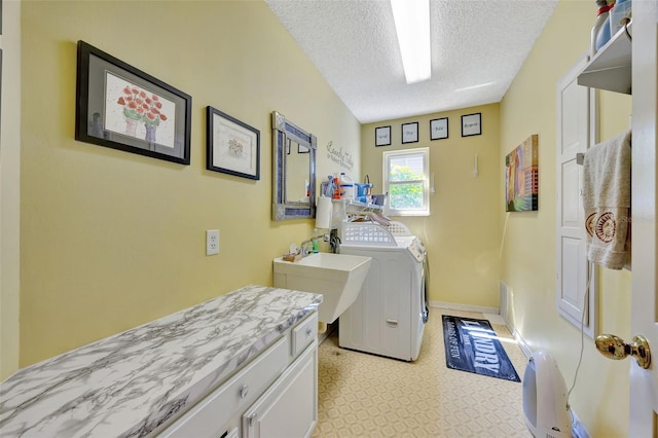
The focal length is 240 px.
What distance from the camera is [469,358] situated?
2.16m

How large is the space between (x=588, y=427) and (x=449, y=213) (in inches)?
93.2

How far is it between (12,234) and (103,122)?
1.35 ft

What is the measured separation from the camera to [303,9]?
5.58 ft

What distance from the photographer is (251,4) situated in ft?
4.96

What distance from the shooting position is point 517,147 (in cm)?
238

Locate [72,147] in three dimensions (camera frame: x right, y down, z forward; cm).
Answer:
(-80, -22, 75)

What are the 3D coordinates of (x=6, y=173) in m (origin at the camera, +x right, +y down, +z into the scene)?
(-0.83, -0.12, 0.62)

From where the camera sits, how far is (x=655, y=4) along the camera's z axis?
0.47m

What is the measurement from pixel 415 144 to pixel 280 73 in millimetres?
2334

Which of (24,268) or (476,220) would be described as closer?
(24,268)

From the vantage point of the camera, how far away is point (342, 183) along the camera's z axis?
8.34 feet

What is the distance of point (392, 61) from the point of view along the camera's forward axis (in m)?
2.22

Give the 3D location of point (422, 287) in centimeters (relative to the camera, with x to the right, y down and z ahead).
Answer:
(95, 70, 246)

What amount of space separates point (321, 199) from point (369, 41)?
4.47ft

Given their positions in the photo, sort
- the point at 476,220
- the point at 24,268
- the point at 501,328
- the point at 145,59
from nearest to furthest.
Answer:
1. the point at 24,268
2. the point at 145,59
3. the point at 501,328
4. the point at 476,220

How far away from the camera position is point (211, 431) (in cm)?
67

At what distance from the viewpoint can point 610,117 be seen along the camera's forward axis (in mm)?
1148

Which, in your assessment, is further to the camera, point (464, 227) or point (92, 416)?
point (464, 227)

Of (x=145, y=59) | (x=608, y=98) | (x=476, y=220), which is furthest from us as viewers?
(x=476, y=220)

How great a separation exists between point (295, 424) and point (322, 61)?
8.77 ft

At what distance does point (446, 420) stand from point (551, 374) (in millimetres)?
673

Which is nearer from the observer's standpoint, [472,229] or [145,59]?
[145,59]
